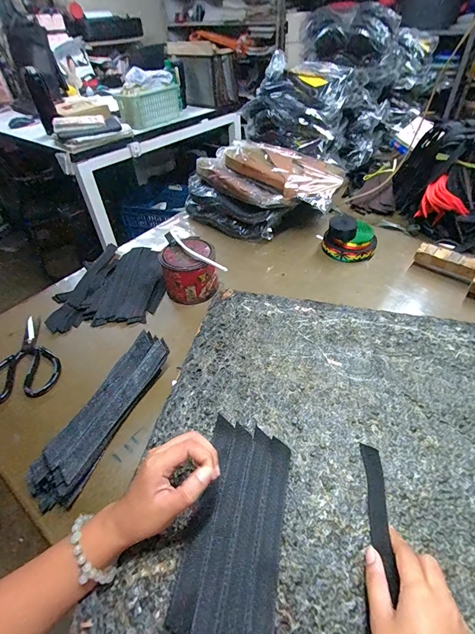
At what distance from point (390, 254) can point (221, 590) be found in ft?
2.224

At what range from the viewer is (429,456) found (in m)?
0.404

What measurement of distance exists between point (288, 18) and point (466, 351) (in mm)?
2638

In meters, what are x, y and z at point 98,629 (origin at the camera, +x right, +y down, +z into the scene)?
(-0.132, 0.296, 0.307)

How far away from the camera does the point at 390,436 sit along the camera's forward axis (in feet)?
1.386

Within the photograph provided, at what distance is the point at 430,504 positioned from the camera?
36.7cm

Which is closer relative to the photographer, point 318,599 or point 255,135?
point 318,599

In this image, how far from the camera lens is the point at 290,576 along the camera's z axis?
1.068ft

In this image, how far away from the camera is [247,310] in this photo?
0.605m

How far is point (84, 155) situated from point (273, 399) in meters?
1.354

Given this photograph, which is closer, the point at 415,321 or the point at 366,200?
the point at 415,321

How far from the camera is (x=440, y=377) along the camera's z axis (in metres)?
0.487

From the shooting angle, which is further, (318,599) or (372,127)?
(372,127)

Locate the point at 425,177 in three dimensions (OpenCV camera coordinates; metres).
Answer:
(0.461, -0.341, 0.796)

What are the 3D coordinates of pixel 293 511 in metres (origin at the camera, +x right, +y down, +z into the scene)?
(0.063, 0.219, 0.364)

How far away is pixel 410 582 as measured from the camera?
0.894 feet

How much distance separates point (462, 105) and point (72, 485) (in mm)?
2717

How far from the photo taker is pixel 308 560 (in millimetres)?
334

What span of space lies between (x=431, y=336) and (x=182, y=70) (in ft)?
5.660

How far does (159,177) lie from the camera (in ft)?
8.659

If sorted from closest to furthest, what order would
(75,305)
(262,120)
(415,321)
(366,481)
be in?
(366,481) < (415,321) < (75,305) < (262,120)

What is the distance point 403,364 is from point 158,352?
1.248 ft

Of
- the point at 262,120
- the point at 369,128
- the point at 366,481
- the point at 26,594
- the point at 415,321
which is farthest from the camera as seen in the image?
the point at 369,128
